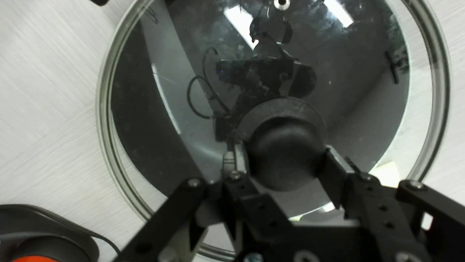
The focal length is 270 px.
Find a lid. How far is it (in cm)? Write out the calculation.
Position in the image: (209, 58)
Edge pixels: (97, 109), (447, 109)
Span in pixels = 447 - 97 = 350 px
True span ≈ 25.8 cm
Distance = focal length × true span / span in pixels = 270 × 25.8 / 350 = 19.9 cm
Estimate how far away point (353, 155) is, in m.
0.220
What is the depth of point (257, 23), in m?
0.187
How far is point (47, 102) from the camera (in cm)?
33.0
